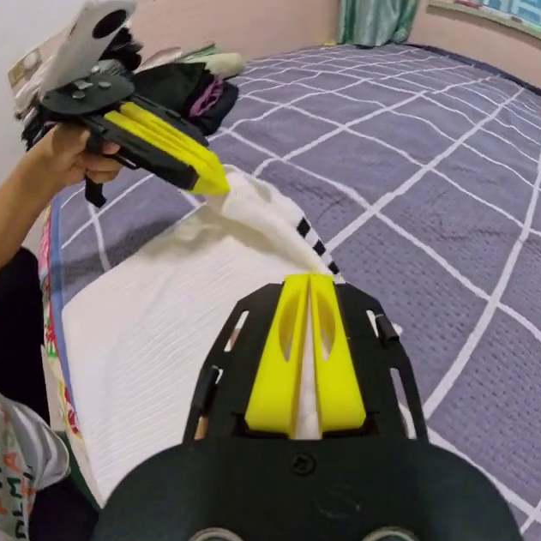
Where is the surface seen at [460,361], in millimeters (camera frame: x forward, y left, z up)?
(180, -189, -93)

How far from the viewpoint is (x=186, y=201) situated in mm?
392

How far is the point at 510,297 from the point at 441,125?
470 mm

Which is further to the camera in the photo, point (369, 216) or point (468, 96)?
point (468, 96)

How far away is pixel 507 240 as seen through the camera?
23.5cm

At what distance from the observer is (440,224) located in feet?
0.896

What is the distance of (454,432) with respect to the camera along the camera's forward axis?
0.146 meters

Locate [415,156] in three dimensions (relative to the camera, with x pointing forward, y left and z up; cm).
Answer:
(36.3, -25.9, 21.8)

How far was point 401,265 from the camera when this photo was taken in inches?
9.98

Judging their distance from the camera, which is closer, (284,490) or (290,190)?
(284,490)

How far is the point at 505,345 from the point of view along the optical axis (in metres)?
0.169

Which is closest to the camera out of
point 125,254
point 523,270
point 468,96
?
point 523,270

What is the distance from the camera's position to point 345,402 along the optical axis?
0.197ft

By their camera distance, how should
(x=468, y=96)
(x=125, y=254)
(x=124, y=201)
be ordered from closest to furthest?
(x=125, y=254), (x=124, y=201), (x=468, y=96)

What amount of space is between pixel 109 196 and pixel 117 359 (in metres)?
0.387

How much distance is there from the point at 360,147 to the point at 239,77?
2.770ft

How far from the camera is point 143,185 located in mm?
456

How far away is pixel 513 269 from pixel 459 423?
22.1 cm

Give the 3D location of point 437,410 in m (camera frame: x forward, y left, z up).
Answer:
(0.164, -0.151, -0.132)

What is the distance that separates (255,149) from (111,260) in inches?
12.73

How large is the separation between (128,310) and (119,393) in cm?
10.0

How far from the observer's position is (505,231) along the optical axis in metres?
0.244

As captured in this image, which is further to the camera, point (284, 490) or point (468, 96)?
point (468, 96)
